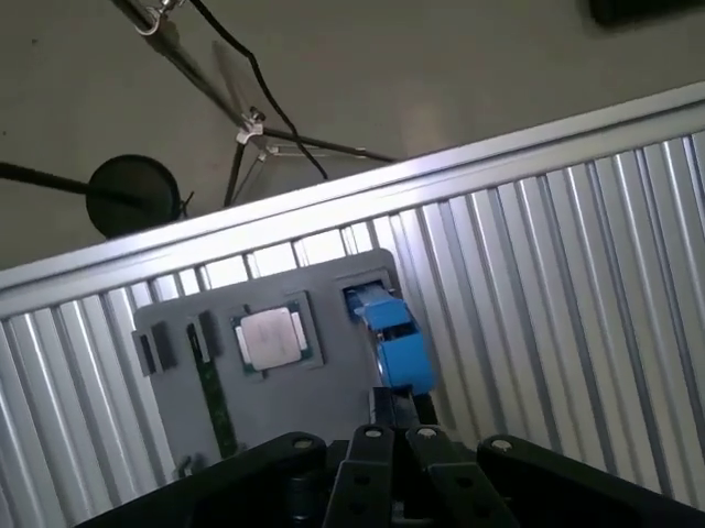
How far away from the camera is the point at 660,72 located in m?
1.13

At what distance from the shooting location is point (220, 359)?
1.083ft

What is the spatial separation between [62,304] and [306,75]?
949 mm

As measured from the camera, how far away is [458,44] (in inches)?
44.45

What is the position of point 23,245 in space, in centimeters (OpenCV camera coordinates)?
(-84.9, -6.3, 111.6)

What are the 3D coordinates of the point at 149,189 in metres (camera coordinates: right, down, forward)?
(-0.499, -0.199, 1.069)

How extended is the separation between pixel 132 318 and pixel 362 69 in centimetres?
98.3

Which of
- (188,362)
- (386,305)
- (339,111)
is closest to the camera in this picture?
(386,305)

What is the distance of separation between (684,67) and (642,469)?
1.22 m

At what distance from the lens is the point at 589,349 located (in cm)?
34.6

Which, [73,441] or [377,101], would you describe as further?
[377,101]

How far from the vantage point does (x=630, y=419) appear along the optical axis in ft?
1.14

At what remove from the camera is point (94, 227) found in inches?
43.86

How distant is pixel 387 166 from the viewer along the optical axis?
0.34 meters

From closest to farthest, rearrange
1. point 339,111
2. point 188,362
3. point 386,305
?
1. point 386,305
2. point 188,362
3. point 339,111

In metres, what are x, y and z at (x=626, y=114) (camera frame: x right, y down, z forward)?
(0.216, -0.123, 0.340)

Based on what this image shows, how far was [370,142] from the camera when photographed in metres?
1.12

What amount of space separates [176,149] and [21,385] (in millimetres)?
889

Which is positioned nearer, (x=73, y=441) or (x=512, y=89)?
(x=73, y=441)

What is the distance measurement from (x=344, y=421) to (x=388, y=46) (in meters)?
1.06

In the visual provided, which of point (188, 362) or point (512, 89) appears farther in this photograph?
point (512, 89)

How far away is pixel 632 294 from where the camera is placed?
1.134 ft

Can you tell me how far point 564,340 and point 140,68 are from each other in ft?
3.90
